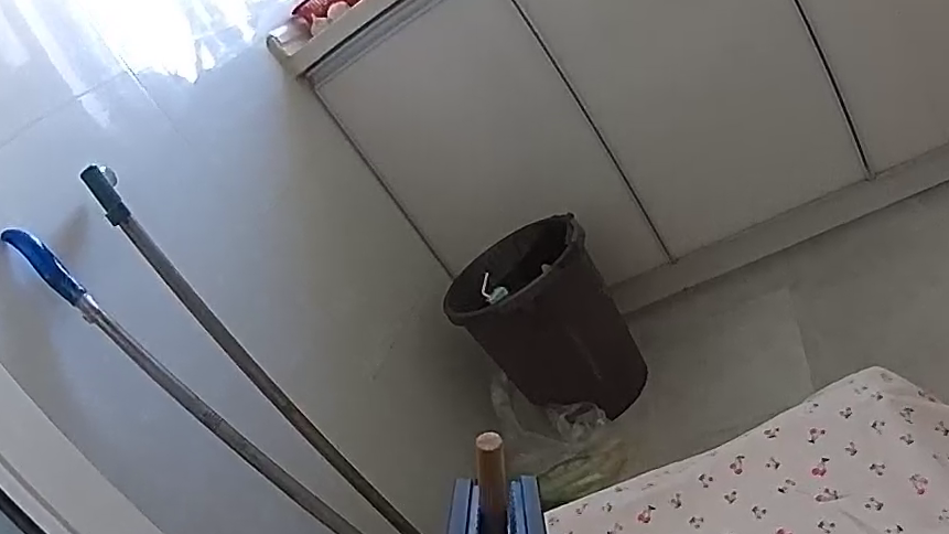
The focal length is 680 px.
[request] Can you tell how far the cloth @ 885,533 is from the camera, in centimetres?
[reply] The cloth @ 885,533 sits 39.5 cm from the camera.
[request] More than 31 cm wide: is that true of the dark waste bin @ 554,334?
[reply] No.
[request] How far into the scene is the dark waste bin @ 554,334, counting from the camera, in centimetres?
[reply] The range from the camera to the dark waste bin @ 554,334 is 102.9 cm.
